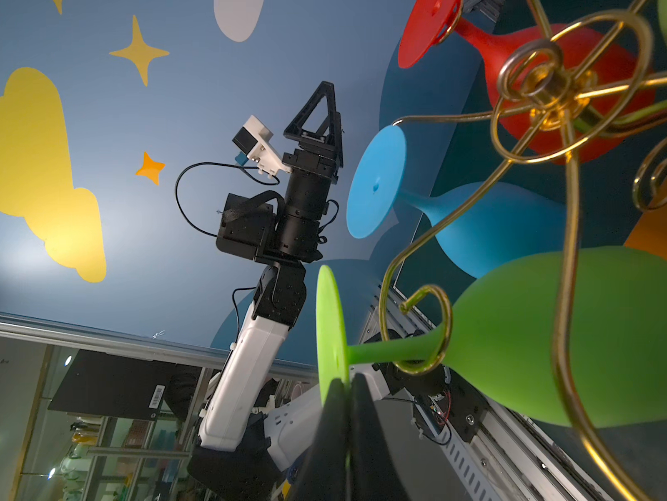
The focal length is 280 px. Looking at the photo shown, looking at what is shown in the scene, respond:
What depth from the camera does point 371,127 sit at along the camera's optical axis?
0.687 metres

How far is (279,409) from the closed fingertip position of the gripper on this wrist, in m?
0.418

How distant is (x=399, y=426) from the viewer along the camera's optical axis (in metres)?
0.605

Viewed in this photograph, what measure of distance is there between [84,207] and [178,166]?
0.654 feet

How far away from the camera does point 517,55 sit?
0.324 feet

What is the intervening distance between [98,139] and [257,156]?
1.366 feet

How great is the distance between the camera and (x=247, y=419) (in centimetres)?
41.4

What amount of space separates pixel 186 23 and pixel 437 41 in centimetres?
60.0

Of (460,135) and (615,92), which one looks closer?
(615,92)

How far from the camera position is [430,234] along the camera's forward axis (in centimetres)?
15.5

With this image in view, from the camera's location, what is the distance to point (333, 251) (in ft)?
2.486

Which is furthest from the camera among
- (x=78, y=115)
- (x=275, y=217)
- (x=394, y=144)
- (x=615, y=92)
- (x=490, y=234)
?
(x=78, y=115)

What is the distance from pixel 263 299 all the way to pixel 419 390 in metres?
0.318

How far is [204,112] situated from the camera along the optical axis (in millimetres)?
594

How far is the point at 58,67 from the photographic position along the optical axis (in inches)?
20.38

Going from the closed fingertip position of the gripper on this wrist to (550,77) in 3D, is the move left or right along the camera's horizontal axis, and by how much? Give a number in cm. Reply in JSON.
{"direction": "right", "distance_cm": 8.1}

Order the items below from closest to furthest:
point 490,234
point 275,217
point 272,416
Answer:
point 490,234
point 275,217
point 272,416

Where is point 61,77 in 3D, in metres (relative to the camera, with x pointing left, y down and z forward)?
(0.510, -0.304, 0.523)

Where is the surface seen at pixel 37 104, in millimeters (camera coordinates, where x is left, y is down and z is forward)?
(555, -257, 527)

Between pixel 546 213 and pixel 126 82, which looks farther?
pixel 126 82

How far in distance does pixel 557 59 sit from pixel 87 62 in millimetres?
747

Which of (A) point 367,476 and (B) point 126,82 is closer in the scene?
(A) point 367,476

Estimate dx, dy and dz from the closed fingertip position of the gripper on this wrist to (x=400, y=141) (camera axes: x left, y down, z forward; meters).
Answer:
(-0.041, -0.108, 0.075)

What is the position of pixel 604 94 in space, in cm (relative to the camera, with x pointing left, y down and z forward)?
(-9.9, -5.3, 9.6)

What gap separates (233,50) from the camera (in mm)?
572

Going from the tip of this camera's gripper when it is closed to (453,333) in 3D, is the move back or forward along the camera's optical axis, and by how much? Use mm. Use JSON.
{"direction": "forward", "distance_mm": 33}

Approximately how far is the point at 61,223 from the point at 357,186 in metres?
0.686
